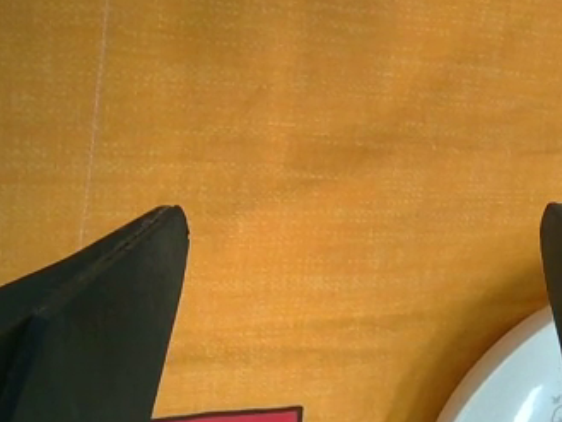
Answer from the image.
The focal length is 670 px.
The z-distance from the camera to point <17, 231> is 224 mm.
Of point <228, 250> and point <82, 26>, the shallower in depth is point <82, 26>.
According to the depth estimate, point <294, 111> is 233 mm from the camera.
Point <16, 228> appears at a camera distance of 224 mm.
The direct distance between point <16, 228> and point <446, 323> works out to 173 mm.
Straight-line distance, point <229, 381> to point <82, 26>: 143 mm.
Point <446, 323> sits 288 mm from the camera.
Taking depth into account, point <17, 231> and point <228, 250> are 69 mm apart.
